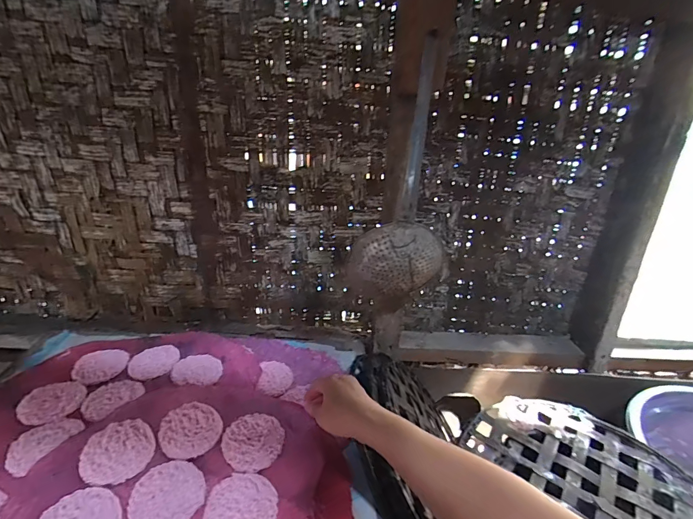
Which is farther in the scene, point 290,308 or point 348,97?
point 290,308

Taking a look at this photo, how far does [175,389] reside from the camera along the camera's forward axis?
54.8 cm

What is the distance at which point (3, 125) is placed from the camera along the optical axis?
71.2 centimetres

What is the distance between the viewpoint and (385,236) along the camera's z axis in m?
0.632

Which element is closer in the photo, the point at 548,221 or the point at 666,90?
the point at 666,90

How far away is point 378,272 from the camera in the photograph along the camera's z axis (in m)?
0.656

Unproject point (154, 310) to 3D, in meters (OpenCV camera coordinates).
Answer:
(-0.470, 0.124, 0.903)

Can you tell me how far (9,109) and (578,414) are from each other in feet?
3.833

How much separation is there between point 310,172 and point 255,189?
12.2 cm

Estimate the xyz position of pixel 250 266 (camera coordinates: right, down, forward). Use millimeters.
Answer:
(-226, 17, 868)

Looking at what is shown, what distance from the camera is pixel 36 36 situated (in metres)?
0.654

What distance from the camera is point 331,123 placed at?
0.732 meters

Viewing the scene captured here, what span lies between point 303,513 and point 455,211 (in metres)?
0.646

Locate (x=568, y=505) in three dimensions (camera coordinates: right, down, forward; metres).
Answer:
(0.296, 0.328, 0.493)

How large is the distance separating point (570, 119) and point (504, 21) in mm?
236

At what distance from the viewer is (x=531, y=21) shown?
0.683 m

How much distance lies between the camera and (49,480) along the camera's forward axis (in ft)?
1.382

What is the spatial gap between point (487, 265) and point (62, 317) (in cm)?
106.6

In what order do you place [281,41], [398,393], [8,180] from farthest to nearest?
[8,180], [281,41], [398,393]

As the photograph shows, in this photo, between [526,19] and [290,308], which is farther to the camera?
[290,308]

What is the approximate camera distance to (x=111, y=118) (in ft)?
2.330

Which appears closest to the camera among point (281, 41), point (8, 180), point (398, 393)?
point (398, 393)

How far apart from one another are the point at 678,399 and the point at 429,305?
52.9 cm
